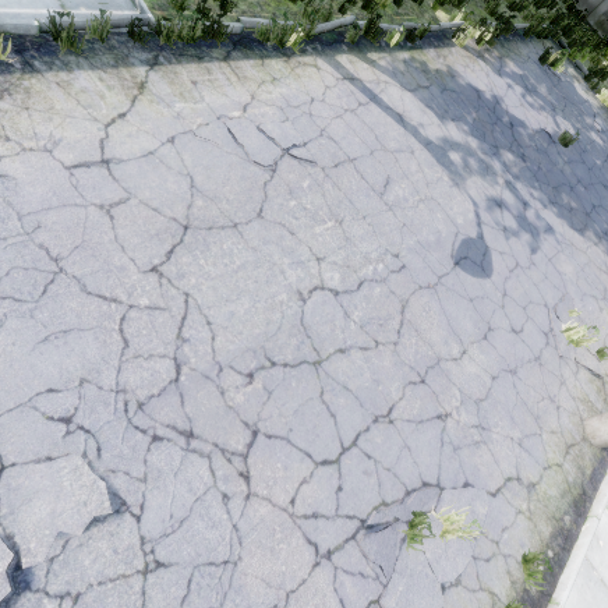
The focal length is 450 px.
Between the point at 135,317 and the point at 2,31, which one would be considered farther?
the point at 2,31

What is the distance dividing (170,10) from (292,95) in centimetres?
208

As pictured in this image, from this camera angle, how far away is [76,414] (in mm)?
3862

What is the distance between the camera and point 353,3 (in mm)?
9262

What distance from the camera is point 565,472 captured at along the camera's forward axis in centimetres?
629

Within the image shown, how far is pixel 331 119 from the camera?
7.30m

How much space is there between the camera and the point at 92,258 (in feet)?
14.8

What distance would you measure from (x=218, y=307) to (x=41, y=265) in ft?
5.57

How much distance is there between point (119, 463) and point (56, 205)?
103 inches

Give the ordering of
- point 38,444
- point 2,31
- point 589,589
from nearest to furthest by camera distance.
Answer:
point 38,444, point 2,31, point 589,589

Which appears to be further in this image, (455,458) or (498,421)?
(498,421)

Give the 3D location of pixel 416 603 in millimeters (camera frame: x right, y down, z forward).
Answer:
(1134, 3006, 4437)

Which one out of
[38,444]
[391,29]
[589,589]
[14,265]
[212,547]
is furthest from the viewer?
[391,29]

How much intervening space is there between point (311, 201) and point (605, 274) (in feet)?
23.9

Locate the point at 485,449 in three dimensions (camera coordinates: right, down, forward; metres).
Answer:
(2.40, 1.92, 5.79)

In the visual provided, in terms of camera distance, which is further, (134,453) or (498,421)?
(498,421)

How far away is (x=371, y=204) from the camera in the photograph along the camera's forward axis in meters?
6.85

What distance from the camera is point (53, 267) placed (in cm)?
430

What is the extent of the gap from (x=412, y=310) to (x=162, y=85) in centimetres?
450

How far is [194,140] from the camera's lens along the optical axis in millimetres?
5771

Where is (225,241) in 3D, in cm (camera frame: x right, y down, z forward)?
(-92, -73, 532)

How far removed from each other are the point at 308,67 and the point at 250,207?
3477mm

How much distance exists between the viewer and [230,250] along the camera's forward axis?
5.30 m
